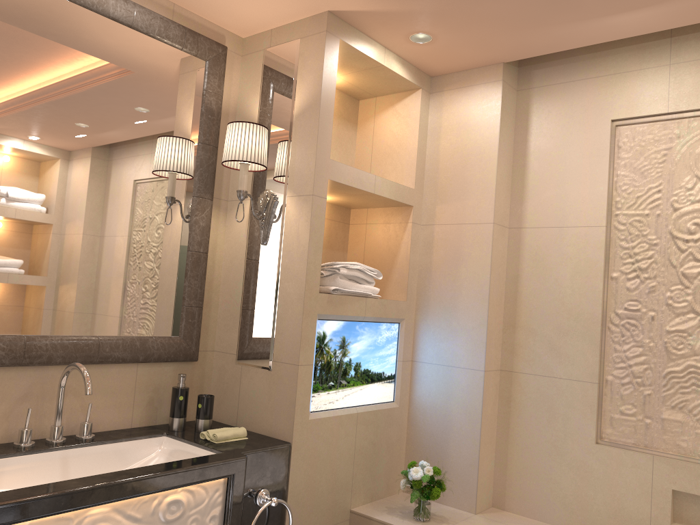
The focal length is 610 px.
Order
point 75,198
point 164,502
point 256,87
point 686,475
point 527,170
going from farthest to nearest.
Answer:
point 527,170 > point 256,87 > point 686,475 > point 75,198 > point 164,502

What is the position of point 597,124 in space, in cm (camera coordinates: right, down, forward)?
(104, -58, 255)

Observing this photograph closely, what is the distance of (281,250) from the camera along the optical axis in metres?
2.36

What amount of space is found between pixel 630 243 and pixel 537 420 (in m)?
0.83

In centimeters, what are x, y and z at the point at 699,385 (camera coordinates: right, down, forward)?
(129, 46, 224)

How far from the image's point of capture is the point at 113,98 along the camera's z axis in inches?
85.3

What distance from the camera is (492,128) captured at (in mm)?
2690

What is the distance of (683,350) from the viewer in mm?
2286

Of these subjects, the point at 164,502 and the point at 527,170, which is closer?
the point at 164,502

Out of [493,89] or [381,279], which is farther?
[381,279]

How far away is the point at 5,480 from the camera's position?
5.86 ft

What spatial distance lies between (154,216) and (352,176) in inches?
31.1

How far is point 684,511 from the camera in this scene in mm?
2241

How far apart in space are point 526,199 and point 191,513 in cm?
186

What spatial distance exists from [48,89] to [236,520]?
1.53 meters

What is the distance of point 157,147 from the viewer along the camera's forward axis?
7.57 feet

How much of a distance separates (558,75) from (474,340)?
1.22m

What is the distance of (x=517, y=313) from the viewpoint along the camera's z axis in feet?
8.82

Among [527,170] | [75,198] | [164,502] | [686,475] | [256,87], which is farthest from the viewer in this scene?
[527,170]

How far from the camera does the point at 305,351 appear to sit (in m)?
2.27

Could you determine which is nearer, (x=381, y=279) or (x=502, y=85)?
(x=502, y=85)

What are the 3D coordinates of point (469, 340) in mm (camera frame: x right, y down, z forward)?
(525, 340, 2654)

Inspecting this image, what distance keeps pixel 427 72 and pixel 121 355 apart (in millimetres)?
1846
